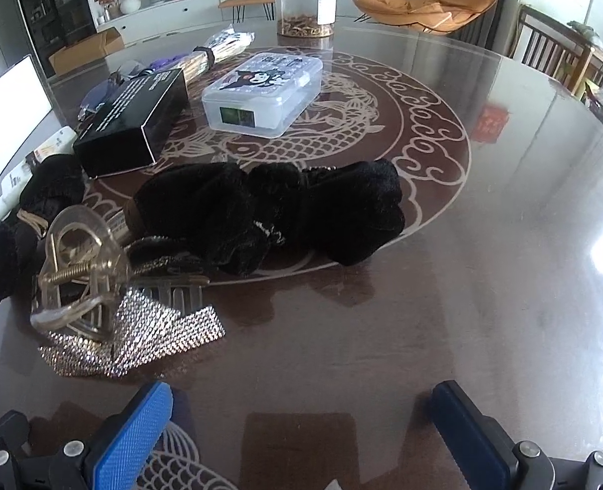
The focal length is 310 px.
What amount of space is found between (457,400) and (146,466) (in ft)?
0.387

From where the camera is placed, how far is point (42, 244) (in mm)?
148

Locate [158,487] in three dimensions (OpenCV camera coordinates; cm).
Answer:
(-5.5, 8.9, 7.9)

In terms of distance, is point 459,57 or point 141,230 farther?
point 459,57

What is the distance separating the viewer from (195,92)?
249mm

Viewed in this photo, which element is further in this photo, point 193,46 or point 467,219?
point 193,46

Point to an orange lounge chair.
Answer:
[423,1]

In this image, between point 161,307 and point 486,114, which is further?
point 486,114

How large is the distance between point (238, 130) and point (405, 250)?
13.4 cm

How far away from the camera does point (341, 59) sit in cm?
29.8

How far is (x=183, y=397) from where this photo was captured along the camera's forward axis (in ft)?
0.334

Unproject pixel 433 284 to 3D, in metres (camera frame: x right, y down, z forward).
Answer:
(0.061, 0.017, 0.132)

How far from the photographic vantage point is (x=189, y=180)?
0.327ft

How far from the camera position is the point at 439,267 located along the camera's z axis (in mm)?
138

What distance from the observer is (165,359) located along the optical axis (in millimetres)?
111

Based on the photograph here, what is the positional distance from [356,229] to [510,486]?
0.098 m

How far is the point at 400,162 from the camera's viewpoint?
0.601ft

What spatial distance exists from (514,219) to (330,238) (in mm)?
132

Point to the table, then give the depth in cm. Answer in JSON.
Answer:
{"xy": [468, 291], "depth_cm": 13.0}
